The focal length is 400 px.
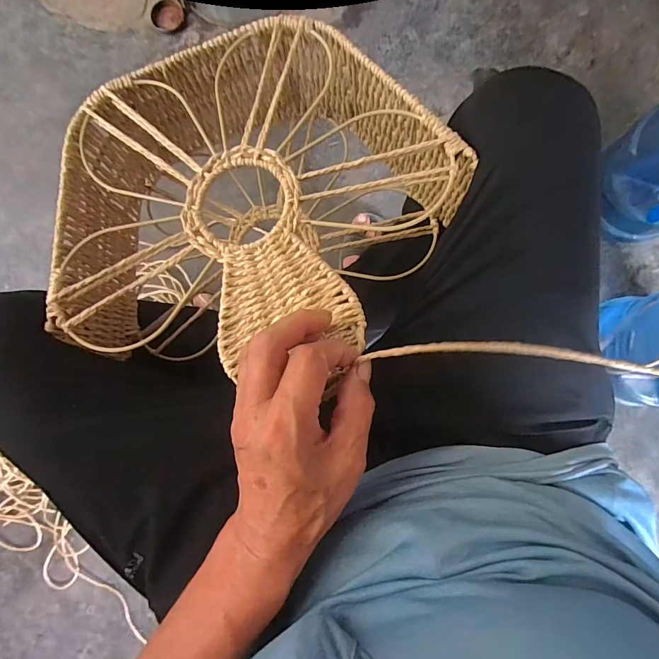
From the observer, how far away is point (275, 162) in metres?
0.341

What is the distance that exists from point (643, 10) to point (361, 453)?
1.033 meters

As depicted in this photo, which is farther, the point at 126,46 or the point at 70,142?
the point at 126,46

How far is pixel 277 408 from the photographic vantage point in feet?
0.754

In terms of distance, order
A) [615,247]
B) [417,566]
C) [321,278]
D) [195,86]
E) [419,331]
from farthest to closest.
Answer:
[615,247] > [195,86] > [419,331] > [321,278] > [417,566]

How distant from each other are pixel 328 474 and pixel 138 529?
0.191 metres

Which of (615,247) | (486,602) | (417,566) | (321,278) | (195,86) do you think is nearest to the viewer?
(486,602)

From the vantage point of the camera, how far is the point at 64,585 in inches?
29.96

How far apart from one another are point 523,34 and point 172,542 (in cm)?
101.4

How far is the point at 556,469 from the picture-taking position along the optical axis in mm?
319

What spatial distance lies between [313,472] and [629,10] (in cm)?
105.1

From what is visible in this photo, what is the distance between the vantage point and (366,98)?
0.390 meters

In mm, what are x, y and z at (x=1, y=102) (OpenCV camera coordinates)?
(-654, -452, 793)

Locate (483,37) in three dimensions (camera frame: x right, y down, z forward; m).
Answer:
(0.300, -0.568, 0.783)

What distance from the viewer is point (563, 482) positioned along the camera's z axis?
12.44 inches

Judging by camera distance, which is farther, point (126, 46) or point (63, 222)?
point (126, 46)

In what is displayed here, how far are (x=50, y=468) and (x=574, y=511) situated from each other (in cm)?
41.7

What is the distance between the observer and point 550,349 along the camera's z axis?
0.274m

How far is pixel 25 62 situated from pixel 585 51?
1.103 meters

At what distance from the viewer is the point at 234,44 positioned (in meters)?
0.376

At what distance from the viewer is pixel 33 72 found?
0.793 metres

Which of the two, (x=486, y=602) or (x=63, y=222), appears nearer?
(x=486, y=602)

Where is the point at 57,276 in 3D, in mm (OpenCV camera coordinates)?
(-231, -45, 335)
